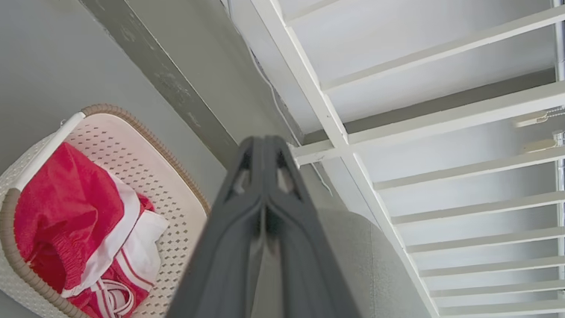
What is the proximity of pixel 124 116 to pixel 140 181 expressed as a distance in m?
0.13

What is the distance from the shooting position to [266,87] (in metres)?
1.04

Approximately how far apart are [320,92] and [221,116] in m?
0.24

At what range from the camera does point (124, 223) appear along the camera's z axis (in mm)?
483

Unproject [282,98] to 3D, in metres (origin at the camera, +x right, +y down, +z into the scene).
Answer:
(0.001, -0.186, 1.113)

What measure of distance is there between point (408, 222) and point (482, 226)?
0.857 feet

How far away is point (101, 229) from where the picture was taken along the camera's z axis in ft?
1.50

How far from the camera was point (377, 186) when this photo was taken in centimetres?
111.7

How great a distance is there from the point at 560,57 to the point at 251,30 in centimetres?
72.1

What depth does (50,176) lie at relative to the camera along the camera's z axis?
1.289 feet

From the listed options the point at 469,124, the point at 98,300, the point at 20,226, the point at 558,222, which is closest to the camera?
the point at 20,226

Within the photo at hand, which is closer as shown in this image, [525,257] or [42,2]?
[42,2]

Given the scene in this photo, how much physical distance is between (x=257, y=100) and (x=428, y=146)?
588mm

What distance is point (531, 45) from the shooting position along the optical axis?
974 mm

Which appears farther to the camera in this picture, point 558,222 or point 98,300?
point 558,222

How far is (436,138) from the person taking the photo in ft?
3.85

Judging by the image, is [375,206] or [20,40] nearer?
[20,40]

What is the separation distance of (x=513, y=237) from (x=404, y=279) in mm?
683

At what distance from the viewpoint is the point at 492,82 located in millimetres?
1071

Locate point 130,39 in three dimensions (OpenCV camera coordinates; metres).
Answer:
(-0.275, -0.218, 0.623)

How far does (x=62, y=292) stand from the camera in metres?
0.41

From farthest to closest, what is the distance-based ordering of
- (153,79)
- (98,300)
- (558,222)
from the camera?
(558,222) → (153,79) → (98,300)

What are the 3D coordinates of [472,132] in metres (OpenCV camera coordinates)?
(0.566, -0.082, 1.127)
